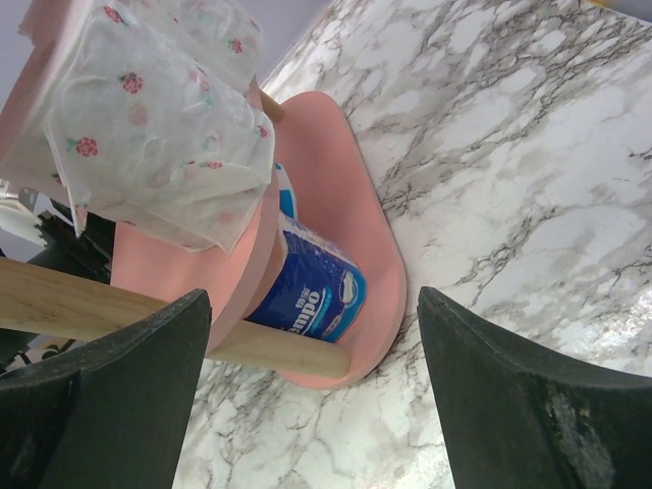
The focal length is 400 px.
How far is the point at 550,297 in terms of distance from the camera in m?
0.30

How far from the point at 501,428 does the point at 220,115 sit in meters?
0.20

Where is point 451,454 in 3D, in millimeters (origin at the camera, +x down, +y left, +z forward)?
(60, -35, 113)

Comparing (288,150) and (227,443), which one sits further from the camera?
(288,150)

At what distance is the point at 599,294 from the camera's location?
0.928 feet

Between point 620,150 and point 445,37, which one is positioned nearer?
point 620,150

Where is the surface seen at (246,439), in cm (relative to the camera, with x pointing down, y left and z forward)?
(21.4, 9.2, 44.0)

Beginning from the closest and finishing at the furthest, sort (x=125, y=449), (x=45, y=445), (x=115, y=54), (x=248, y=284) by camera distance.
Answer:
(x=45, y=445)
(x=125, y=449)
(x=115, y=54)
(x=248, y=284)

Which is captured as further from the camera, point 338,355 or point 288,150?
point 288,150

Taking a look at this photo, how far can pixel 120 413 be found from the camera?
0.285 feet

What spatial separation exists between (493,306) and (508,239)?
0.06 metres

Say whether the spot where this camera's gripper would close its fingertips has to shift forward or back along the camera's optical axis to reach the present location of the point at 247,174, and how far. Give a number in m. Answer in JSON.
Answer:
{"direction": "forward", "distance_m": 0.071}

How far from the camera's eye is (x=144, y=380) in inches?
3.83

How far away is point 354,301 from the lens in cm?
35.7

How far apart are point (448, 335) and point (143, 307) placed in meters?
0.17

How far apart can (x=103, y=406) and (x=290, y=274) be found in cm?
21.6

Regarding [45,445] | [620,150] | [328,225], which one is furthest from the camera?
[328,225]

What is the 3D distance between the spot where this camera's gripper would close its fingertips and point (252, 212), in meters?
0.11

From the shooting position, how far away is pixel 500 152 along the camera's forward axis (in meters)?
0.37

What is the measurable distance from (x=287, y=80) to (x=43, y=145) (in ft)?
1.70

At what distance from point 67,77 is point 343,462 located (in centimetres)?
35.2

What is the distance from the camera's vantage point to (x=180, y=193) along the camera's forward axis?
8.32 inches

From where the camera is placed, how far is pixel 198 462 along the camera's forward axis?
47.3 cm

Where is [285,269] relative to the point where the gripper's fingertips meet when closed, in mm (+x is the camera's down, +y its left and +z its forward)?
(-3, 25, 142)

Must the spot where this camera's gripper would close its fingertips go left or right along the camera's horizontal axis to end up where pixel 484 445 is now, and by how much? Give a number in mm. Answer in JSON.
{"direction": "right", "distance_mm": 41}

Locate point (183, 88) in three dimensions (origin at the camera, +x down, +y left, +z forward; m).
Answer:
(-0.080, 0.073, 0.201)

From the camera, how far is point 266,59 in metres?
0.68
